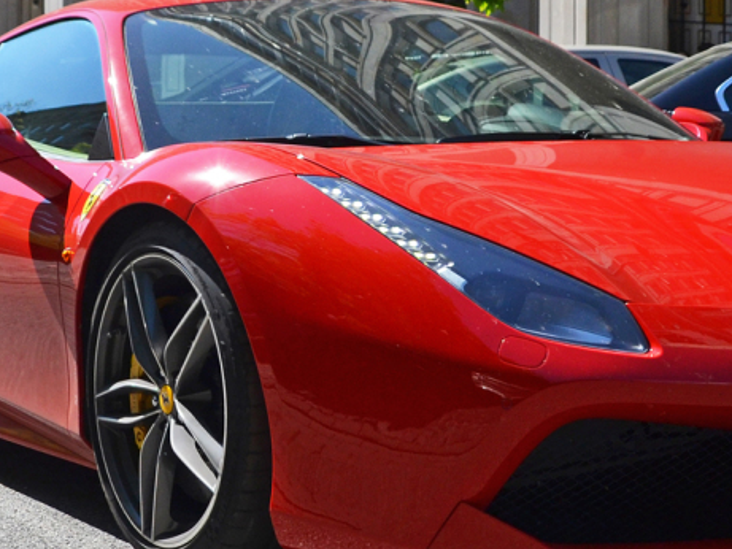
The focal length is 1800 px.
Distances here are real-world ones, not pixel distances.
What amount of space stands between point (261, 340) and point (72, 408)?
35.4 inches

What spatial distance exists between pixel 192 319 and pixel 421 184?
1.82ft

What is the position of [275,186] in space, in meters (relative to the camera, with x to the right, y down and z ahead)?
(-0.17, -0.17, 3.51)

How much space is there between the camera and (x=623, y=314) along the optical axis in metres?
3.03

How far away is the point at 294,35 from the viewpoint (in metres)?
4.38

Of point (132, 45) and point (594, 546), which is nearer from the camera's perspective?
point (594, 546)

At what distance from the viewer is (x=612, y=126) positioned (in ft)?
14.0

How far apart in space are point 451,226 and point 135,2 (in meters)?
1.72

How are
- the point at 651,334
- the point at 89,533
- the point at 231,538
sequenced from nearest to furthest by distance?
the point at 651,334 → the point at 231,538 → the point at 89,533

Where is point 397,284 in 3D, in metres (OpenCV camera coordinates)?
(0.06, 0.02, 3.18)

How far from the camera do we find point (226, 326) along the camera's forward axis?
349 centimetres

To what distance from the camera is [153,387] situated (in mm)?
3808

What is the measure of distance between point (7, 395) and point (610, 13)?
17.4m

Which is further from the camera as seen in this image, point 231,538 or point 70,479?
point 70,479

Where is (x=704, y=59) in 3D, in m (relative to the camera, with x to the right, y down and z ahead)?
(1.76, -1.12, 9.24)

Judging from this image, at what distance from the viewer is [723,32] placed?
23995 millimetres

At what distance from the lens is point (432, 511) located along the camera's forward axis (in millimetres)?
3111

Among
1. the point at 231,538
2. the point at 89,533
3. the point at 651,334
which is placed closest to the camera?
the point at 651,334

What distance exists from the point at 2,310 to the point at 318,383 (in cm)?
145

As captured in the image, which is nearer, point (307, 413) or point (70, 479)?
point (307, 413)

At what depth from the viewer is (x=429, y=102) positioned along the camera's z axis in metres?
4.13

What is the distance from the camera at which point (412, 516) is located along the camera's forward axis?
124 inches

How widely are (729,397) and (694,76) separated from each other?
249 inches
